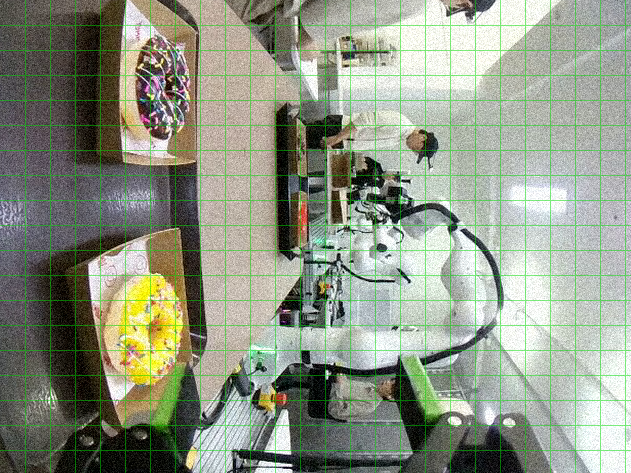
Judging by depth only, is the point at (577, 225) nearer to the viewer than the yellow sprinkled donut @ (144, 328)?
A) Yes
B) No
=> B)
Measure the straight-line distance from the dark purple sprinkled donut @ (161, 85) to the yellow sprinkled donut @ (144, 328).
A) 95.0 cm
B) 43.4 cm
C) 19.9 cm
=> C)
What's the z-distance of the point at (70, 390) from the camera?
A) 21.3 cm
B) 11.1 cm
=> A)
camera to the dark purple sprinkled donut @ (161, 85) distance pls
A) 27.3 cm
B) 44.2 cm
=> A)
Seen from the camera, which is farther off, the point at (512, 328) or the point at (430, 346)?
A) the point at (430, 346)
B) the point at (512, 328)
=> B)
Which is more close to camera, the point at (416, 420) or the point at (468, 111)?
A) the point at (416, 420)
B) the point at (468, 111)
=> A)
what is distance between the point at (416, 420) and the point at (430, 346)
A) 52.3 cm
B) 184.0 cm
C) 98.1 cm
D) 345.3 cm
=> C)
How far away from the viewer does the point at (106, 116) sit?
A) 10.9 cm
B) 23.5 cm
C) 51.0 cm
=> B)
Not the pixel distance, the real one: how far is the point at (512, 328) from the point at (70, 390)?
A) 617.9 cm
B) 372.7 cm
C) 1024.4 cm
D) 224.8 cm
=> B)
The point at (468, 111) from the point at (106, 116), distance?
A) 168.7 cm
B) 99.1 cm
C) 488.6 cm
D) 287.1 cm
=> C)
